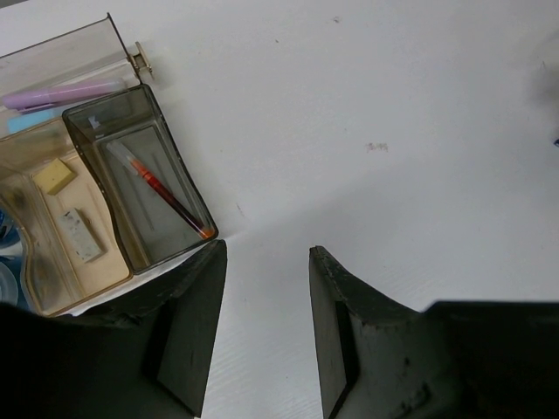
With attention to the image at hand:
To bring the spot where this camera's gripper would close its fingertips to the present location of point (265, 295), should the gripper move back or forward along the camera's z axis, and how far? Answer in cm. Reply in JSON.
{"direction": "forward", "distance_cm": 20.9}

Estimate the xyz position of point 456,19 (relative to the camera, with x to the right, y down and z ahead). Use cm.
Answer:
(23.0, -25.1, 44.0)

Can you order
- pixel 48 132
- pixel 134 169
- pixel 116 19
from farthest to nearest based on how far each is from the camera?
pixel 116 19, pixel 134 169, pixel 48 132

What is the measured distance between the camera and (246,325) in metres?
0.35

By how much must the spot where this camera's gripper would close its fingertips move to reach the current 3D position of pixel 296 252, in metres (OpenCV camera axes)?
(0.024, 0.026, 0.220)

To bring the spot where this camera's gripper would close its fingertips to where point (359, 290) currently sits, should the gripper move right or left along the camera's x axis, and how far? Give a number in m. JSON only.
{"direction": "right", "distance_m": 0.028}

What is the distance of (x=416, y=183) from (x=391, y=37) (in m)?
0.19

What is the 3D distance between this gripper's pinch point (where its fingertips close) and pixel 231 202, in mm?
228

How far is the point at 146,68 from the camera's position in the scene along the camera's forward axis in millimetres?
383

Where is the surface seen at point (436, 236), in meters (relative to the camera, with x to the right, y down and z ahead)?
(0.179, 0.028, 0.389)

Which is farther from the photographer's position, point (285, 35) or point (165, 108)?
point (285, 35)

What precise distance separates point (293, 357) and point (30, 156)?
1.085 feet

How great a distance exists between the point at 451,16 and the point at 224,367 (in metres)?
0.51

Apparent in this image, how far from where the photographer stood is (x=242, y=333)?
350mm

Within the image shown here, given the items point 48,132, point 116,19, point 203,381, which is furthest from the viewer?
point 116,19

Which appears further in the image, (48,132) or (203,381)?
(48,132)

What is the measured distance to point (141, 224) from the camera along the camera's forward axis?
14.08 inches

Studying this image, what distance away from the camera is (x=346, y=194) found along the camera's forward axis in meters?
0.39

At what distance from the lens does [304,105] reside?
0.40 metres

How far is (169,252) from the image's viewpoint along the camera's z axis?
35.7 centimetres

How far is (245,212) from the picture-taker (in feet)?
1.22

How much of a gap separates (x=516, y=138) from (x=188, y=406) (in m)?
0.48

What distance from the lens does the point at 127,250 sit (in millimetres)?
305

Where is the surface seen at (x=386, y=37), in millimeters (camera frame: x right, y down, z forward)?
(134, -218, 425)

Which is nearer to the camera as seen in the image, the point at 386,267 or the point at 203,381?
the point at 203,381

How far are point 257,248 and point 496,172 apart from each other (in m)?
0.30

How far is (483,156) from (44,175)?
19.33 inches
